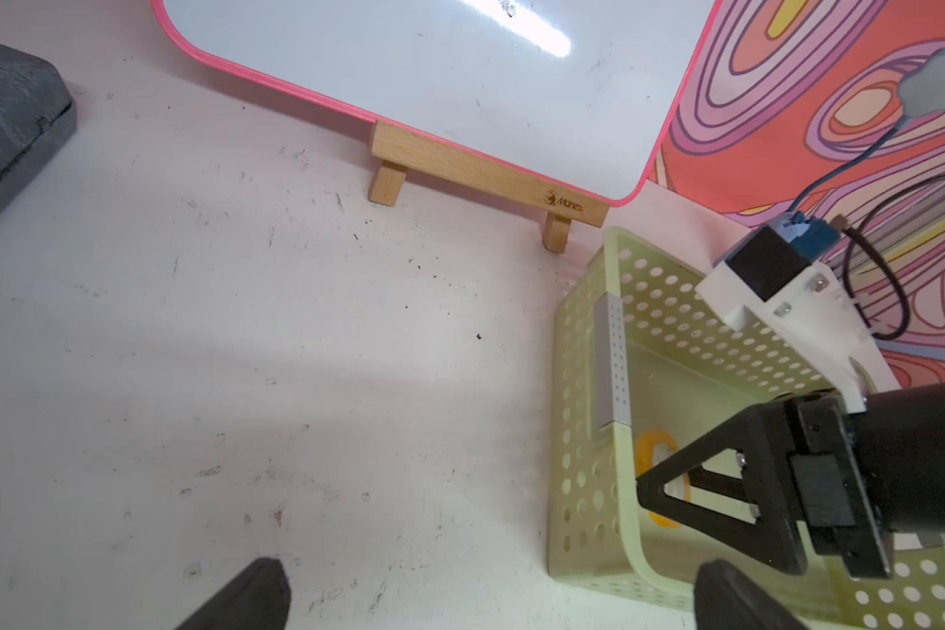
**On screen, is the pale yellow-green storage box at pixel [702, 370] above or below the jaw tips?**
In the image, the pale yellow-green storage box at pixel [702, 370] is above the jaw tips.

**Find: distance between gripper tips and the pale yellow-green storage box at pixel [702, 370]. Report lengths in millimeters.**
Something like 350mm.

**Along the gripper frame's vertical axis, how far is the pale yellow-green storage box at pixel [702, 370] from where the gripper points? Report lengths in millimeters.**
The gripper should go 104mm down.

